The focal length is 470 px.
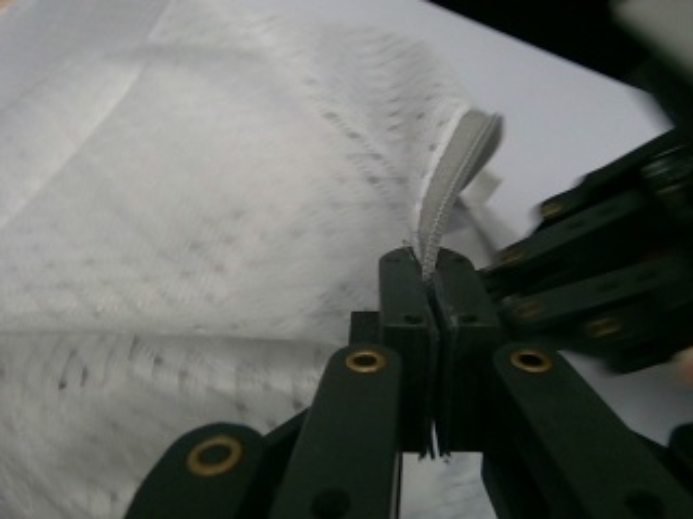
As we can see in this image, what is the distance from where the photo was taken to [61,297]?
18.6 cm

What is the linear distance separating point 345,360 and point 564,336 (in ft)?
0.28

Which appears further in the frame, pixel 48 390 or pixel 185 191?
pixel 185 191

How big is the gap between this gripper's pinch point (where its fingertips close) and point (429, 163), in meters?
0.04

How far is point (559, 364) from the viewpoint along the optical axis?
6.8cm

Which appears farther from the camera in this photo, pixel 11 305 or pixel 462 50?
pixel 462 50

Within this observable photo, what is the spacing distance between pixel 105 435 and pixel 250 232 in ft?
0.29

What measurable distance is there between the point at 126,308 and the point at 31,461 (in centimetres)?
5.7

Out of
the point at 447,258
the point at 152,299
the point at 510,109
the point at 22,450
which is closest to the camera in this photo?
the point at 447,258

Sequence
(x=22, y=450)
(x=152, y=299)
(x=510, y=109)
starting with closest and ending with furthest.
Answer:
(x=22, y=450) → (x=152, y=299) → (x=510, y=109)

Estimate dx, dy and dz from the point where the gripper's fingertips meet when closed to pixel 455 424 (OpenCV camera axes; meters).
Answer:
(0.002, 0.026, -0.033)

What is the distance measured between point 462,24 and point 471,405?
405 millimetres

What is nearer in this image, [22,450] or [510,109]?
[22,450]

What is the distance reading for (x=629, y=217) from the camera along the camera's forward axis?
13.2 cm

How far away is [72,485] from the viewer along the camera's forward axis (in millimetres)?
139

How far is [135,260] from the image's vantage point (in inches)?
7.70

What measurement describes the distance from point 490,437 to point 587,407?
0.76 inches

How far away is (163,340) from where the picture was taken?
0.17m

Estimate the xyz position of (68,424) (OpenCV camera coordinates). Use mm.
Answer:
(-87, 52, 152)

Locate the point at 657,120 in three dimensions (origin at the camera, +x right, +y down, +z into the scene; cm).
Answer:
(22.3, -10.0, 32.3)

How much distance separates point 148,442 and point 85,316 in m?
0.06

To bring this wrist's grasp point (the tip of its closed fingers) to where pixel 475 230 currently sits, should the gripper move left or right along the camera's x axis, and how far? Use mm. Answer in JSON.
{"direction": "right", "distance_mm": 51}

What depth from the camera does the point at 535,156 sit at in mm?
288

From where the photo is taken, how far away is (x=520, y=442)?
60 millimetres

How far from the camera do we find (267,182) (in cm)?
20.9

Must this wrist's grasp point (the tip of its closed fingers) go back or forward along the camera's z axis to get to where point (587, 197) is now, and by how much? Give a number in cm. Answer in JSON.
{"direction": "forward", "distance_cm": 3.5}

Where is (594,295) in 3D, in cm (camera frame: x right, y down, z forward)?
(6.9, 1.0, 12.6)
